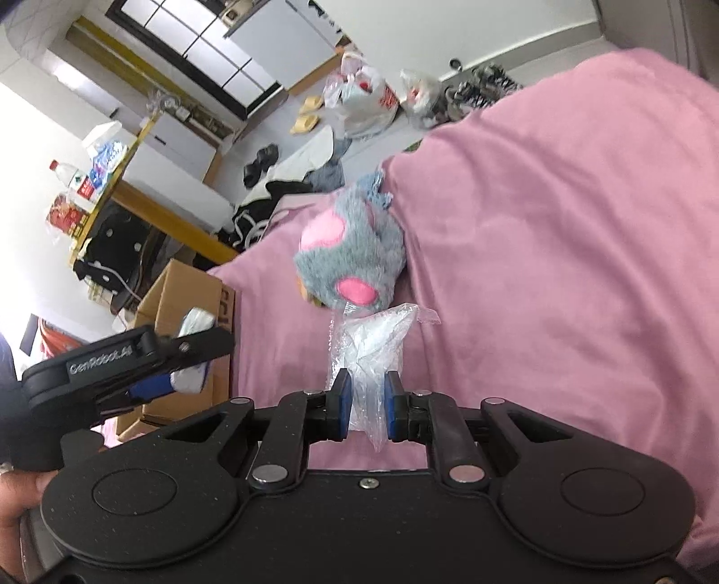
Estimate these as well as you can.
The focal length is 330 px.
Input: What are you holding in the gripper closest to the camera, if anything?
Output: I'm holding a piece of clear, crinkled plastic between the jaws.
Input: What is the depth value of point (290, 279)?
Output: 35.2 centimetres
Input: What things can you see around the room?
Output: I can see a bed, a fluffy plush toy, a cardboard box, plastic bags, shoes, a plastic bottle, a window and another gripper.
Input: Checking: how far is the spot at (355, 261) from my camera right now?
Output: 21.8 centimetres
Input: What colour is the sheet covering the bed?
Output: Pink.
